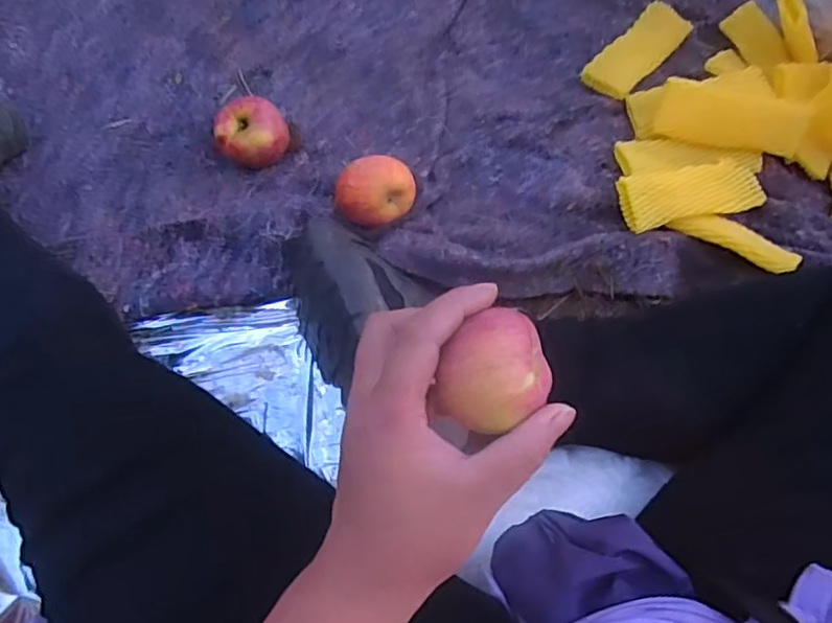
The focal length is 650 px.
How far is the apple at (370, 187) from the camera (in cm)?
69.1
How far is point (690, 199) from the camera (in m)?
0.666
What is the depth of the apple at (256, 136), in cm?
71.1
